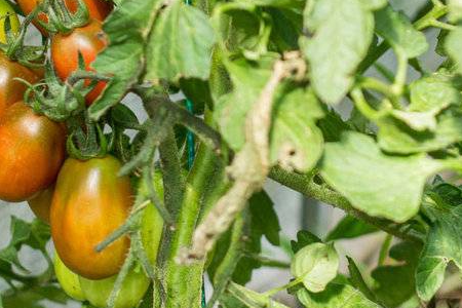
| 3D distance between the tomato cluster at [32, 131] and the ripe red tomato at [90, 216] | 2.0 in |
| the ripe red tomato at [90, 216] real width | 1.5 in |
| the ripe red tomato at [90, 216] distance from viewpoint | 26.9 in |
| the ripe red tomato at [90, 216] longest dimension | 2.4 in |
